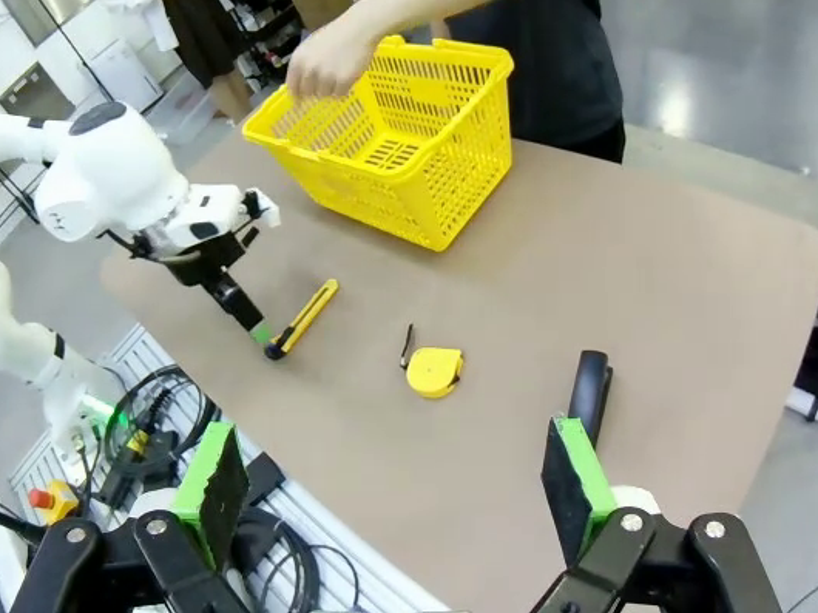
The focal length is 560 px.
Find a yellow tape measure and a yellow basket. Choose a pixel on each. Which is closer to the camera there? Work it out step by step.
Yellow tape measure: at (434, 371), depth ≈ 63.1 cm
Yellow basket: at (394, 138), depth ≈ 96.8 cm
Compare the depths: 63.1 < 96.8
Answer: yellow tape measure
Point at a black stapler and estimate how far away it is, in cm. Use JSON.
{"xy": [591, 394], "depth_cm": 51.2}
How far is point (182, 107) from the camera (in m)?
3.614
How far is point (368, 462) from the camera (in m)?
0.612
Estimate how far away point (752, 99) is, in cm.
190.5
